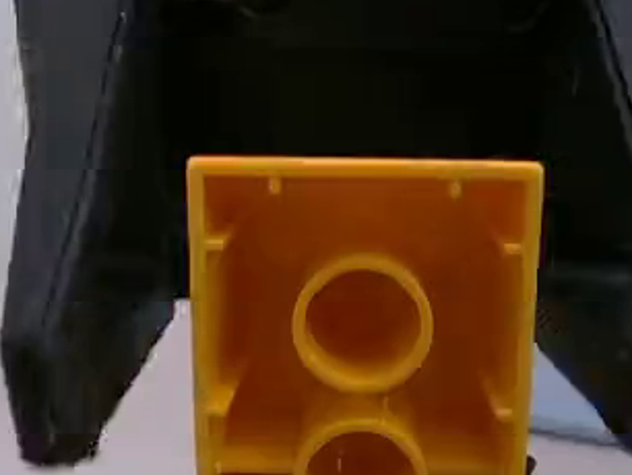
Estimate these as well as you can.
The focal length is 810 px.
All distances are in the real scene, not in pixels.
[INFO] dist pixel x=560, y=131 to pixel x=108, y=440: 49.1 centimetres.
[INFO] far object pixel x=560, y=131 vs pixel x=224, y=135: Pixel x=224, y=135.
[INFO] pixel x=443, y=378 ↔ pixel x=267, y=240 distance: 2.5 centimetres.
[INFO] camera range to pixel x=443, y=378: 8.7 centimetres.
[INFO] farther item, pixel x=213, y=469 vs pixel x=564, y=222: Pixel x=564, y=222.
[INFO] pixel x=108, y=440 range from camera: 55.2 centimetres.
